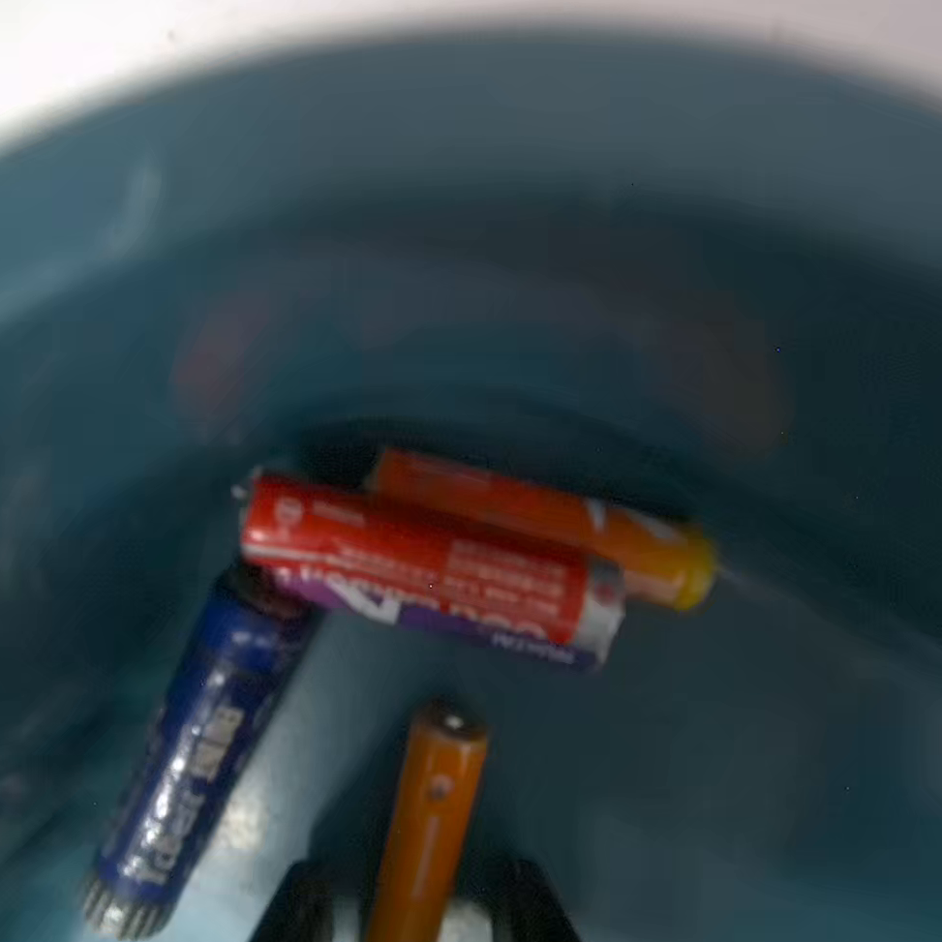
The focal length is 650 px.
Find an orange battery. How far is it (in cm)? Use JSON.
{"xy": [447, 742], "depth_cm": 8.6}
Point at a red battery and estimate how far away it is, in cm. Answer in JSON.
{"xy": [422, 568], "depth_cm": 7.3}
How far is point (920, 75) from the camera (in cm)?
8.1
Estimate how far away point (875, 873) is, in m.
0.095
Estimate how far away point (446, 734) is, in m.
0.086
